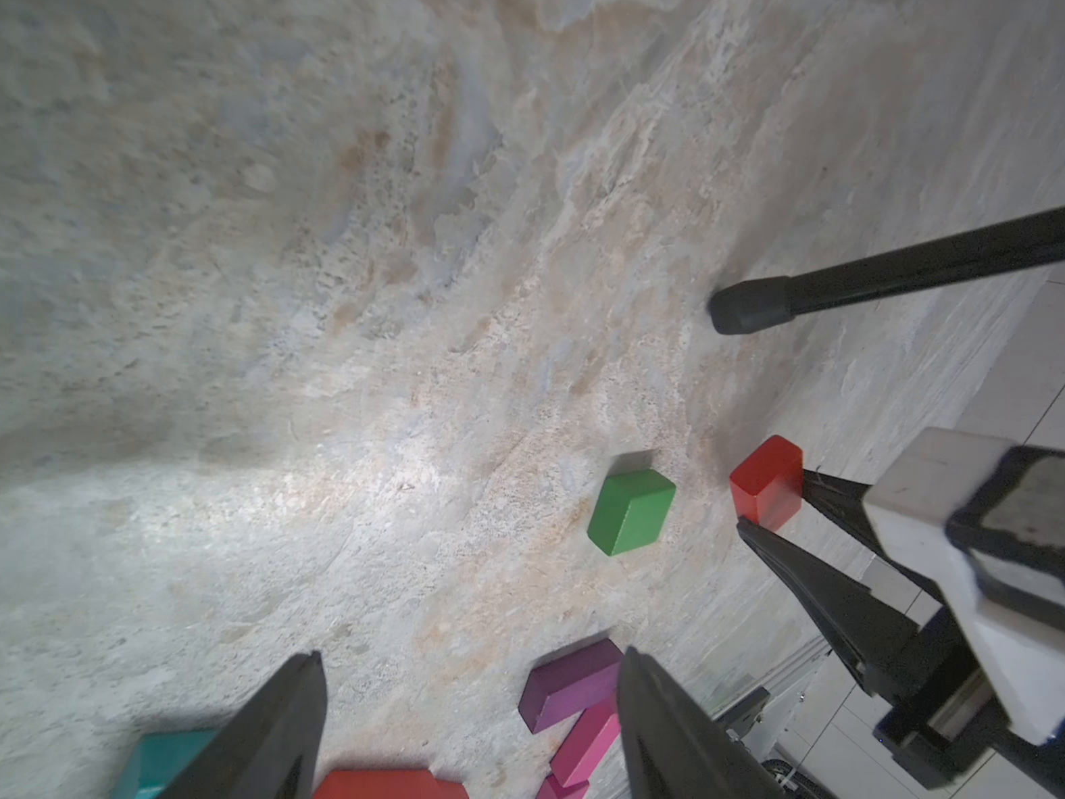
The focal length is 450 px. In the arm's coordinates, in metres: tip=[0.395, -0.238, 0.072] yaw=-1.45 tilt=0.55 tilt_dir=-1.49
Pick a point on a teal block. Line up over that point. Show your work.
Teal block: at (164, 752)
Spot straight below the gripper: (376, 509)
Error right in the picture ≈ -0.070 m
Error up in the picture ≈ -0.051 m
Picture right, in the arm's axes = (cos(yaw), sin(yaw)) = (cos(-1.45), sin(-1.45)) = (0.121, -0.993)
Picture up, in the arm's axes = (-sin(yaw), cos(yaw)) = (0.993, 0.121)
Move = error right × picture right + error up × picture up = -0.070 × (0.121, -0.993) + (-0.051) × (0.993, 0.121) = (-0.059, 0.063) m
Goal = tip + move = (0.395, -0.238) + (-0.059, 0.063) = (0.336, -0.175) m
Distance to move = √((-0.059)² + 0.063²) = 0.086 m
Already lined up (within 0.02 m)? 0.086 ≥ 0.02, so no
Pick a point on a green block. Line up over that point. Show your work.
Green block: at (637, 496)
Spot straight below the gripper: (376, 509)
Error right in the picture ≈ 0.103 m
Error up in the picture ≈ -0.027 m (as if seen from straight overhead; perspective puts the point's pixel above the landing spot)
Picture right, in the arm's axes = (cos(yaw), sin(yaw)) = (cos(-1.45), sin(-1.45)) = (0.121, -0.993)
Picture up, in the arm's axes = (-sin(yaw), cos(yaw)) = (0.993, 0.121)
Move = error right × picture right + error up × picture up = 0.103 × (0.121, -0.993) + (-0.027) × (0.993, 0.121) = (-0.014, -0.106) m
Goal = tip + move = (0.395, -0.238) + (-0.014, -0.106) = (0.381, -0.344) m
Distance to move = √((-0.014)² + (-0.106)²) = 0.107 m
Already lined up (within 0.02 m)? 0.107 ≥ 0.02, so no
